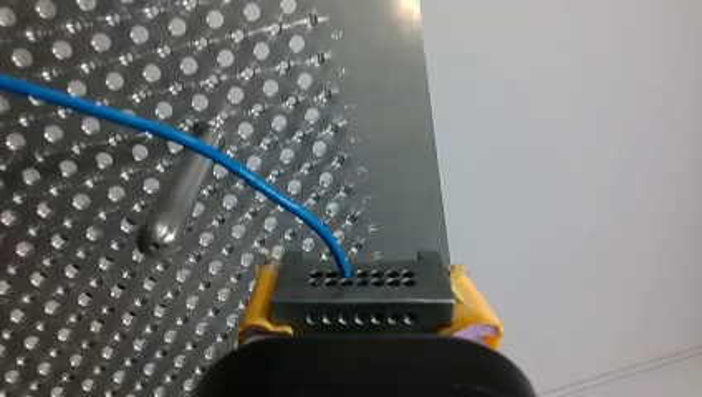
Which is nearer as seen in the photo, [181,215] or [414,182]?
[181,215]

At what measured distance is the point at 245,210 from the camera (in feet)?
1.005

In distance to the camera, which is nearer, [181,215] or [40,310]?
[181,215]

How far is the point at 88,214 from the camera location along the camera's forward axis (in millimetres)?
291

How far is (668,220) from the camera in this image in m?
1.139

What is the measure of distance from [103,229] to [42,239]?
34 mm

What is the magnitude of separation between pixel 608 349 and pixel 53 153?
1.327m

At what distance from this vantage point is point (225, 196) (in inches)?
11.84

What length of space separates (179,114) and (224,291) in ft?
0.380

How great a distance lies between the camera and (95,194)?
288mm

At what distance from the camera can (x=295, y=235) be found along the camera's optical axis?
31.8 cm

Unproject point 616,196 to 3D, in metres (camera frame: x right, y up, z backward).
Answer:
(0.544, 0.034, -1.033)

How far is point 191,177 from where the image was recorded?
7.59 inches

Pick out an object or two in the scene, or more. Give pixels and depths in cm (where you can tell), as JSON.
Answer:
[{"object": "blue cable", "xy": [207, 151]}, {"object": "black block", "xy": [363, 288], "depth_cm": 12.1}]

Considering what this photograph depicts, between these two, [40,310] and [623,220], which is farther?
[623,220]

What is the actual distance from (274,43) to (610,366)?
51.79 inches

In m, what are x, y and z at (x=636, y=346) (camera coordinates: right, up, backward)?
(0.721, -0.341, -1.274)

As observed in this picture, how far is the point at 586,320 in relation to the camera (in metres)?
1.209
